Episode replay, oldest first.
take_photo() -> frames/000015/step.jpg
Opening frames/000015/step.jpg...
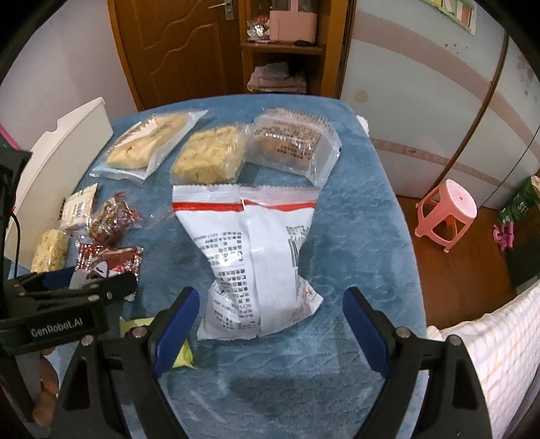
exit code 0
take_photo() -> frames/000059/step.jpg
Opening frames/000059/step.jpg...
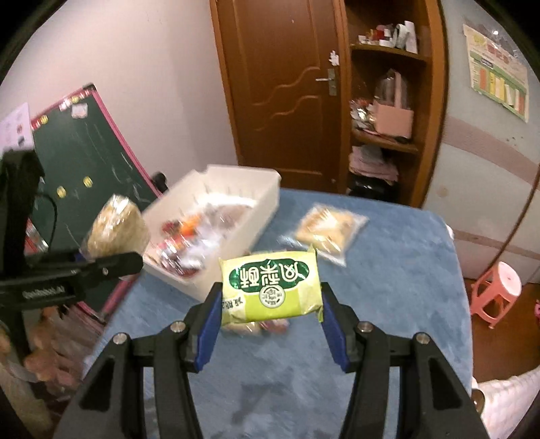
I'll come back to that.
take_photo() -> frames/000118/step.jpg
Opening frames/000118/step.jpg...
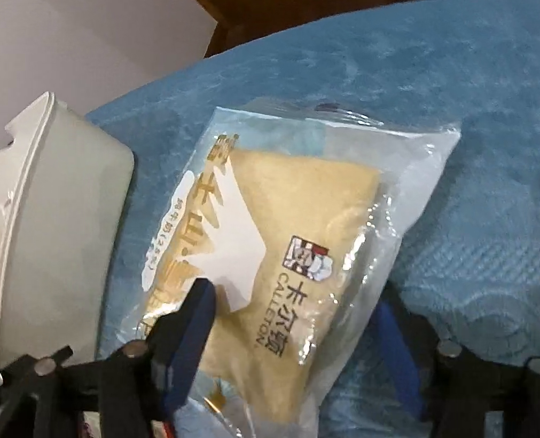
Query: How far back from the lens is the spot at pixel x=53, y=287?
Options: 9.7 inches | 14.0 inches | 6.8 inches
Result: 6.8 inches
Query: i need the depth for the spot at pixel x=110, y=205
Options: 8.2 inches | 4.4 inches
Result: 8.2 inches
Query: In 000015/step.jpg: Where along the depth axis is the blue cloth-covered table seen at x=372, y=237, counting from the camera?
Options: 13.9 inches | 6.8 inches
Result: 6.8 inches
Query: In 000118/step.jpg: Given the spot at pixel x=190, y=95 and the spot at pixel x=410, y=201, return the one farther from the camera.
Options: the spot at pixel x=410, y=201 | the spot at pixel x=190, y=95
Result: the spot at pixel x=190, y=95
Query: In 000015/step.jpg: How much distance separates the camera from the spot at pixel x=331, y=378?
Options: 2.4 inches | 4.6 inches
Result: 4.6 inches
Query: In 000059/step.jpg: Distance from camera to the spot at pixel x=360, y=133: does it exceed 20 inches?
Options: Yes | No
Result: Yes
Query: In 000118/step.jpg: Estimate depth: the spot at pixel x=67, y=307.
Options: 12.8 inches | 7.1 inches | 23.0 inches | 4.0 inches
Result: 7.1 inches
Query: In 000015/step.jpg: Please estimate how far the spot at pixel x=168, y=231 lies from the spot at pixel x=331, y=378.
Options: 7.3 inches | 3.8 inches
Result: 7.3 inches
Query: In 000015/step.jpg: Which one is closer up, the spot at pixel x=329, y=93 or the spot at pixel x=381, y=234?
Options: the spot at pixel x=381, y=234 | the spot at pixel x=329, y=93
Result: the spot at pixel x=381, y=234
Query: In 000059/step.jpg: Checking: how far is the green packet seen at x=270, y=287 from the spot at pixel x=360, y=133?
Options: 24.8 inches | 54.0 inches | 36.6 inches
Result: 36.6 inches
